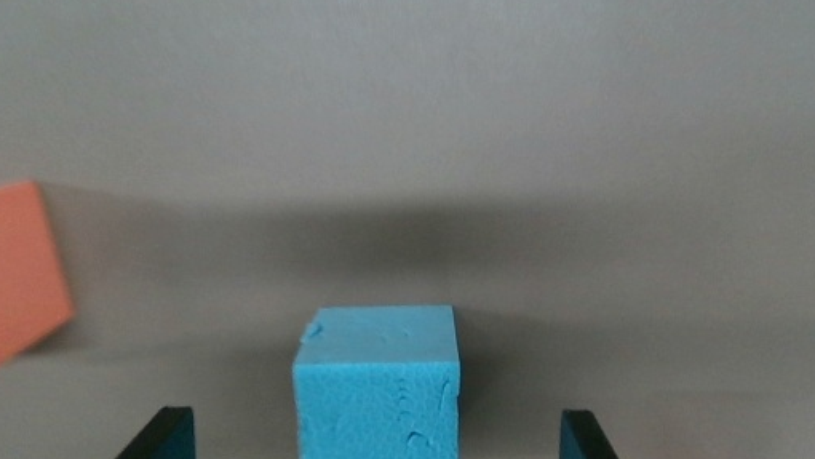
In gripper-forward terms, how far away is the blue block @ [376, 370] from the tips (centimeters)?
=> Depth-wise, along the approach, the blue block @ [376, 370] lies in front of the fingers by 5.0 cm.
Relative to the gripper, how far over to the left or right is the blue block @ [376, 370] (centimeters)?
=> I need to move sideways to line up with the blue block @ [376, 370], and the move is 0.5 cm to the left.
